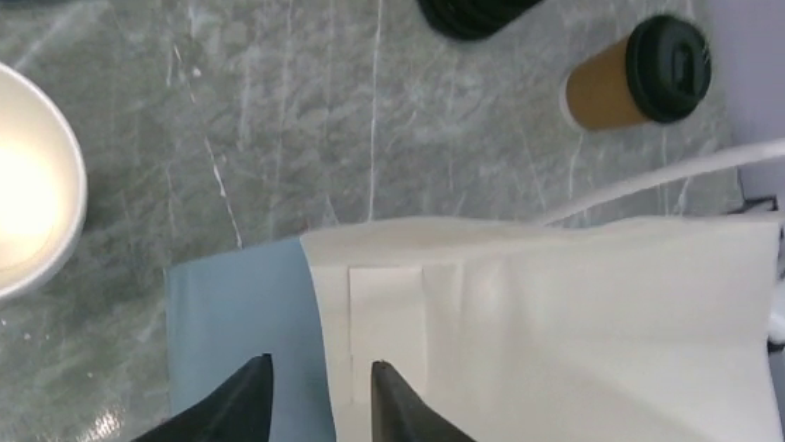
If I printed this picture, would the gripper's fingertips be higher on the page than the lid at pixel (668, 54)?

no

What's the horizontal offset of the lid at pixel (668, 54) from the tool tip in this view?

10.2 inches to the right

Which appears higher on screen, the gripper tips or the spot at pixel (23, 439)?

the gripper tips

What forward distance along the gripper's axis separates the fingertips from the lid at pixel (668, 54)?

13.8 inches

